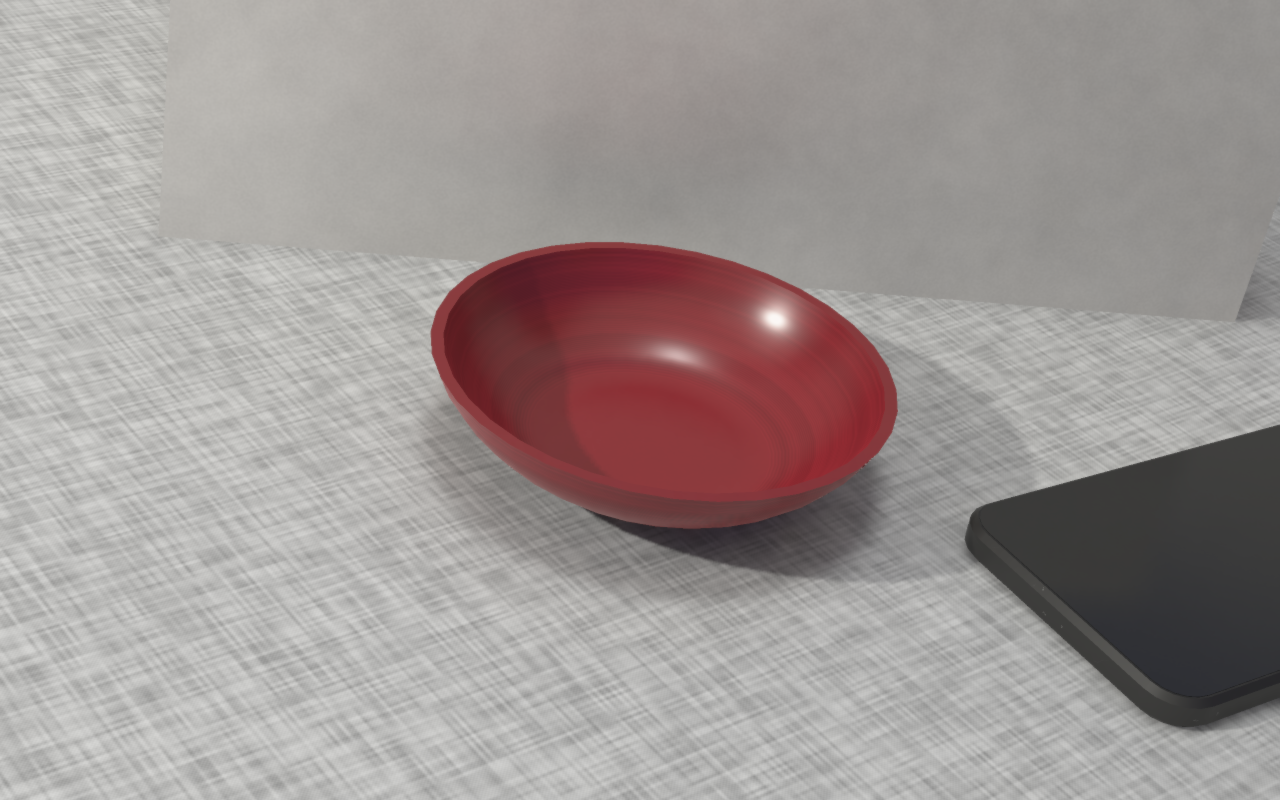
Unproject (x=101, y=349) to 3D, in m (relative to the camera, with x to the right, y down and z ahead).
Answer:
(-0.128, -0.012, 0.534)

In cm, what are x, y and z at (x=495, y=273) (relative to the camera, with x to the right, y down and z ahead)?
(-3.5, -3.1, 54.2)

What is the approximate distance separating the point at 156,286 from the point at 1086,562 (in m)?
0.24

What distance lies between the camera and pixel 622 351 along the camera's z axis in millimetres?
558

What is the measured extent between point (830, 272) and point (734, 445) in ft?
0.31

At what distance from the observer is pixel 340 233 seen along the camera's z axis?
0.59m

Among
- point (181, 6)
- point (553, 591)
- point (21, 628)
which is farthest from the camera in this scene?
point (181, 6)

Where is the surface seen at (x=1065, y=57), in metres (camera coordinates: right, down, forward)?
(0.111, -0.089, 0.584)

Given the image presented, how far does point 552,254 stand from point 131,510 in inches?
5.02

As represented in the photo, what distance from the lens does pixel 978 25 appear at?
1.888 feet

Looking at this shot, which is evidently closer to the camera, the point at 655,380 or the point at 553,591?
the point at 553,591

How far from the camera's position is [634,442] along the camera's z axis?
53.0 cm

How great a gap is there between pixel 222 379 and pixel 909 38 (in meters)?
0.20

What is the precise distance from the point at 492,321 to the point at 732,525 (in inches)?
3.40

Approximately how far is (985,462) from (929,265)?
0.262 ft

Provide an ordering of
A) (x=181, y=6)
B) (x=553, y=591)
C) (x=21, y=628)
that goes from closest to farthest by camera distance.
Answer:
(x=21, y=628), (x=553, y=591), (x=181, y=6)

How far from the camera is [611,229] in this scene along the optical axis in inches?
23.48

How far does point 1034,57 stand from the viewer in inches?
22.93

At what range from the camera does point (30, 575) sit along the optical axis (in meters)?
0.46

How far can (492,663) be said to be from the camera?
18.14 inches

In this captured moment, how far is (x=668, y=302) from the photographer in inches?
22.20
